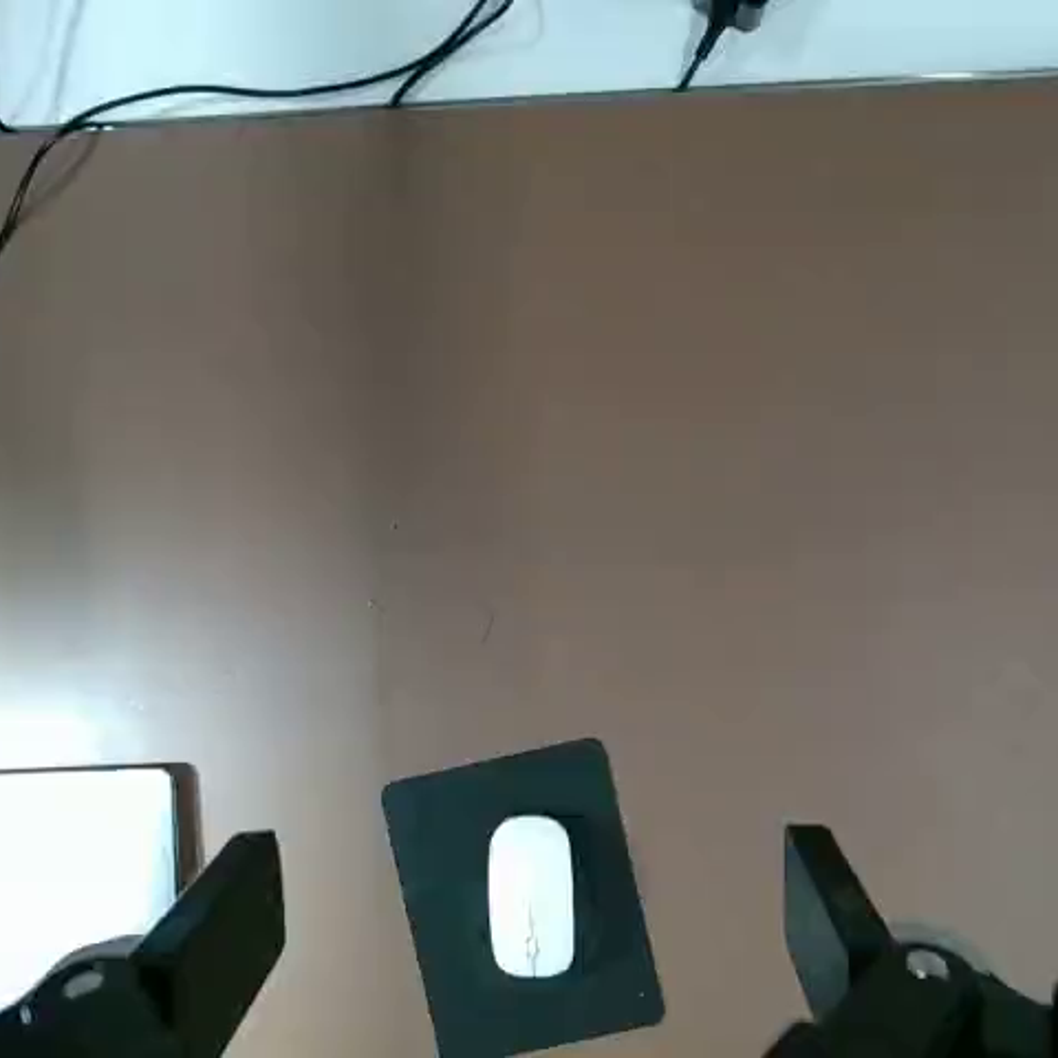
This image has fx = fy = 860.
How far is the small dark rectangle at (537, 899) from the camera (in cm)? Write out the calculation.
True size ≈ 16.3 cm
Edge pixels: (412, 928), (634, 878)
Size in the image = √((634 - 412)² + (928 - 878)²) = 228 px
Depth = focal length × true size / size in the image = 860 × 16.3 / 228 = 61.5 cm
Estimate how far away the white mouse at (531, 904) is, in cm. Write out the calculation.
True size ≈ 11.2 cm
Edge pixels: (531, 816), (531, 977)
Size in the image = 977 - 816 = 161 px
Depth = focal length × true size / size in the image = 860 × 11.2 / 161 = 59.8 cm
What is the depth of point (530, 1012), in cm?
60.7
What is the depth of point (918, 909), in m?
0.599
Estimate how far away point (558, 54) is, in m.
0.622
